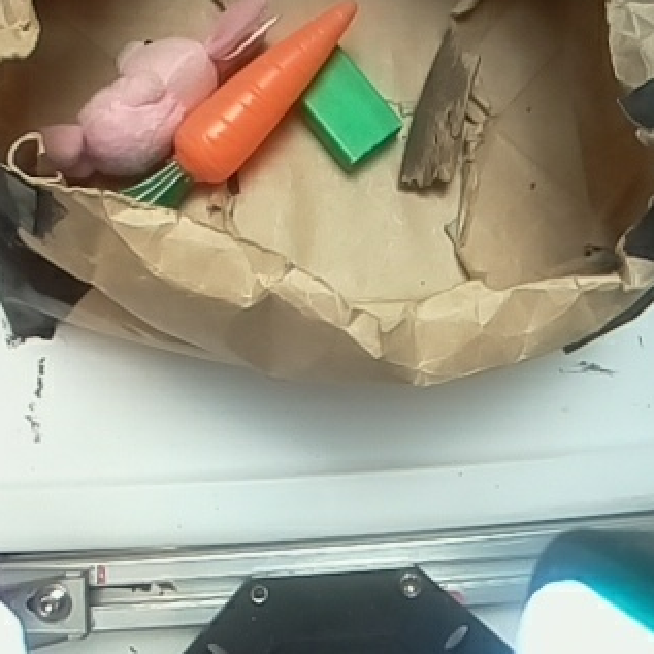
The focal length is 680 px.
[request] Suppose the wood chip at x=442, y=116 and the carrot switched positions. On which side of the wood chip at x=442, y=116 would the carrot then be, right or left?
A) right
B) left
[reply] A)
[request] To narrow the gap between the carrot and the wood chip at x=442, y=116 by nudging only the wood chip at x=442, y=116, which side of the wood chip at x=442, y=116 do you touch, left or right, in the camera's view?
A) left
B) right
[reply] B)
